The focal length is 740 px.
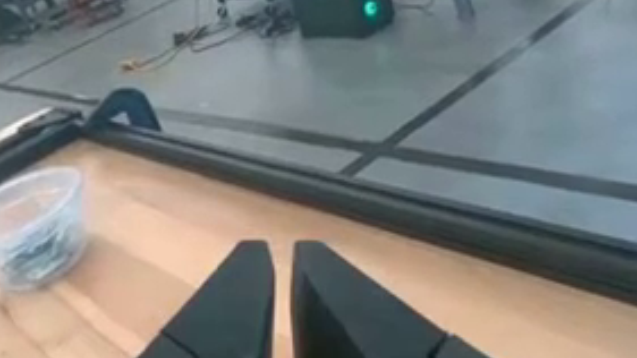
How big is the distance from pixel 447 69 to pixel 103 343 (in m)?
2.848

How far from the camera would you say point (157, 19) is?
4535 mm

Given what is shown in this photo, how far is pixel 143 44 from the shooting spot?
4345mm

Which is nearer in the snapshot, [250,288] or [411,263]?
[250,288]

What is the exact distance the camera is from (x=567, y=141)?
241.8cm

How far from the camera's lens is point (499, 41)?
3258 millimetres

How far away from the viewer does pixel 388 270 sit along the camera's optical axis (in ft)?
1.413

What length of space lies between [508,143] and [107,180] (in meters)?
2.001

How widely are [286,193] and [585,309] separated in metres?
0.238

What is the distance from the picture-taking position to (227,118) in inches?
130.14

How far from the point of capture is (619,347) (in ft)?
1.103

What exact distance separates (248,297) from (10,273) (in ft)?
1.595

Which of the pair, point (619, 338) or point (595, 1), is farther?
point (595, 1)

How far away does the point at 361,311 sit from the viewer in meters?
0.082

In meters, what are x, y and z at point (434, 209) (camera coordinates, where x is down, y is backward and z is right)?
(0.018, -0.453, 0.067)

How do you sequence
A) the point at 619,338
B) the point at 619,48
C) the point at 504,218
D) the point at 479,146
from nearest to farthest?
the point at 619,338 < the point at 504,218 < the point at 479,146 < the point at 619,48

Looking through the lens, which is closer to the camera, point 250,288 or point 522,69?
point 250,288

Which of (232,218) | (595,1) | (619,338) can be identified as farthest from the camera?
(595,1)

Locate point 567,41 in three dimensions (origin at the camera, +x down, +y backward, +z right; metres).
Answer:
(-0.554, -3.110, 0.988)

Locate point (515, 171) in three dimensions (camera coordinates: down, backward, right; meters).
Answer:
(-0.026, -2.344, 0.589)

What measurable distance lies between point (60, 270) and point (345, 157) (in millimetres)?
2159

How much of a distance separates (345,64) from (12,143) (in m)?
2.765

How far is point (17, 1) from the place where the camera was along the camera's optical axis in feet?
14.322
